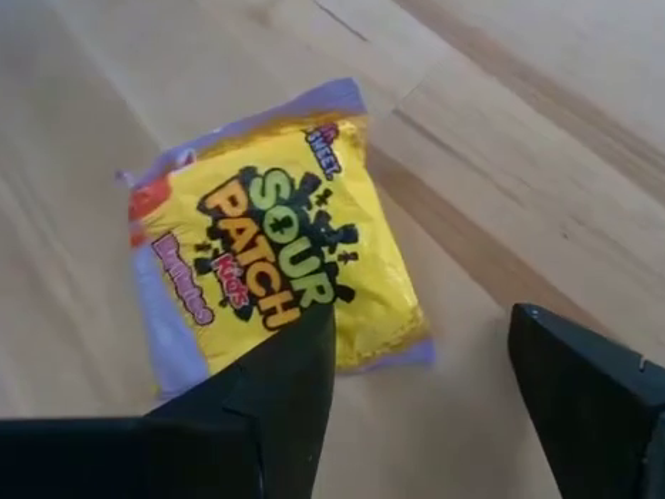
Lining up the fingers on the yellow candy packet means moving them 4.0 cm to the left and 1.7 cm up.
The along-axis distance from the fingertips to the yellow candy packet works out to 0.8 cm.
